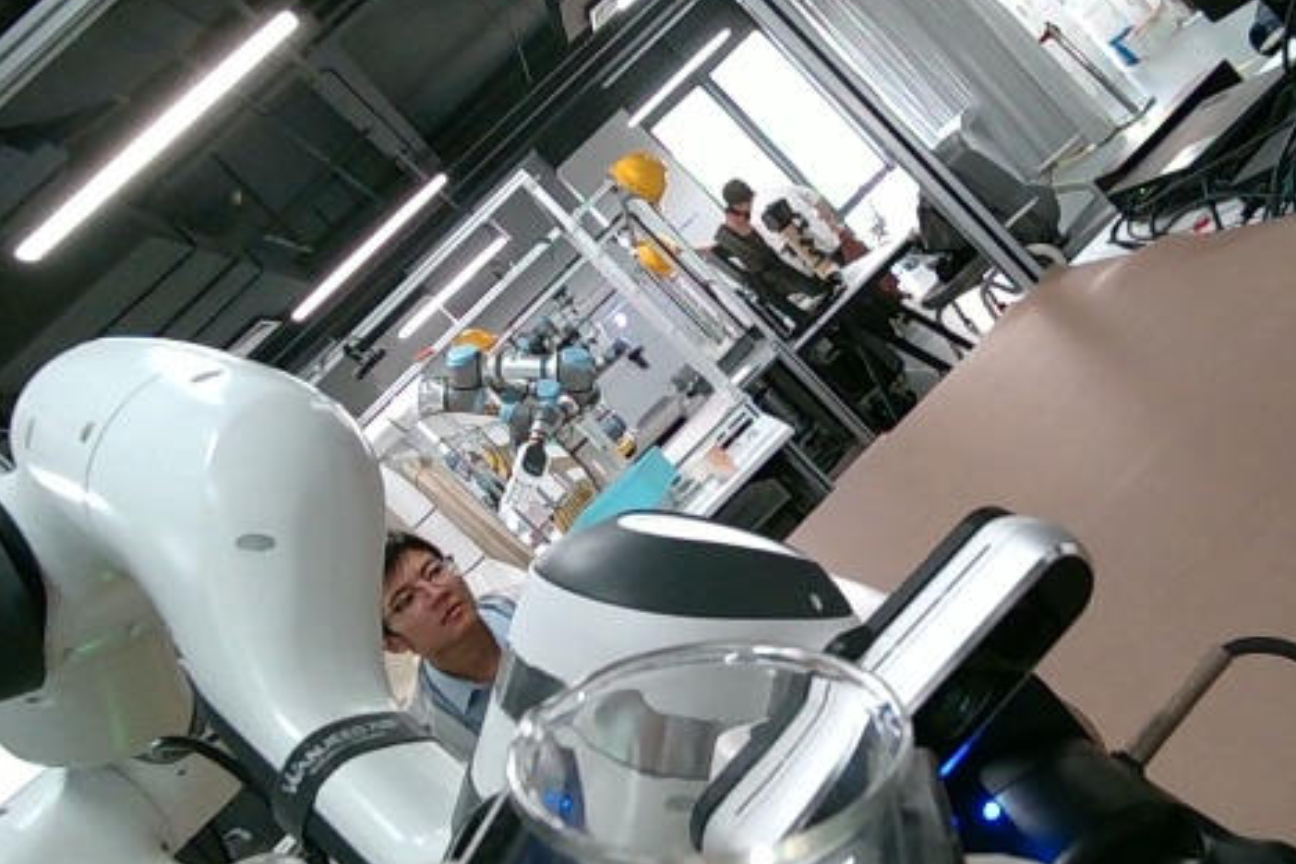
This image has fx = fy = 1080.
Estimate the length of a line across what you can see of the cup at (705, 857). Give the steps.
Actual span ≈ 4.4 cm
Edges: (538, 857), (898, 857)
Span in pixels = 898 - 538 = 360 px
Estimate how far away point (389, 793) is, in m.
0.406
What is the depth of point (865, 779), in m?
0.146
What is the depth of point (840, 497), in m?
1.415
